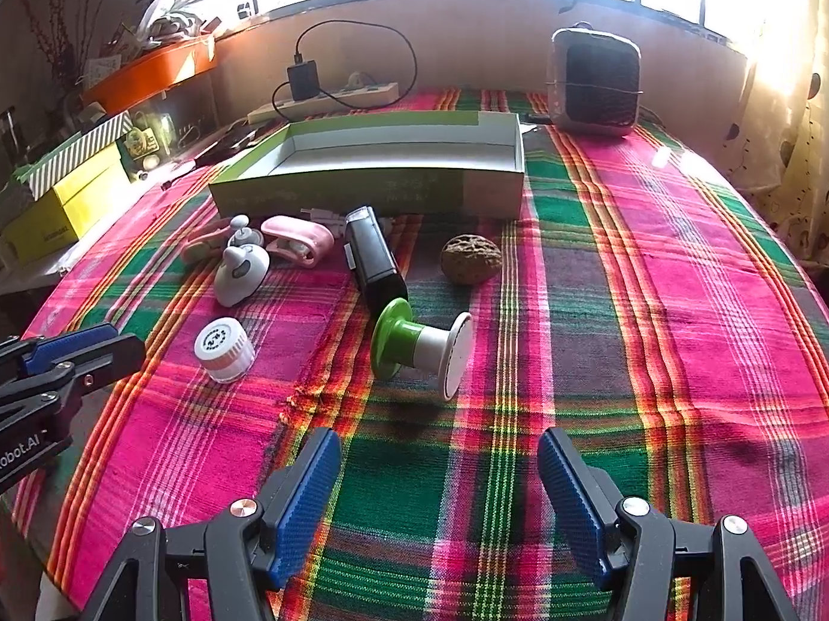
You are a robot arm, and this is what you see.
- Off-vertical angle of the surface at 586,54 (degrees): 11
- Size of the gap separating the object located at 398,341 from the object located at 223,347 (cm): 6.6
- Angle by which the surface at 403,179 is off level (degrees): 90
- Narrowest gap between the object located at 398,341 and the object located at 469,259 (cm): 4.1
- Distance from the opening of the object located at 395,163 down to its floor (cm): 3.3
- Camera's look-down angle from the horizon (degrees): 44
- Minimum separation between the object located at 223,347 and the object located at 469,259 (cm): 10.0
